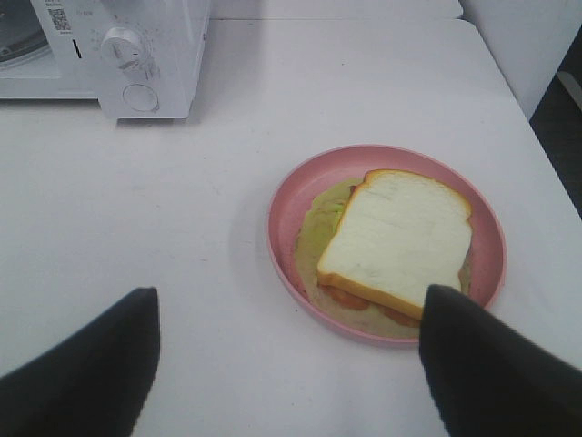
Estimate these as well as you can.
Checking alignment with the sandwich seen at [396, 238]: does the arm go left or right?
Right for the sandwich seen at [396, 238].
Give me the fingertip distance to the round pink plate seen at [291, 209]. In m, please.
The round pink plate seen at [291, 209] is 0.323 metres away.
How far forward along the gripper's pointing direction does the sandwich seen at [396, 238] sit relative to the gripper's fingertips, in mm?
233 millimetres or so.
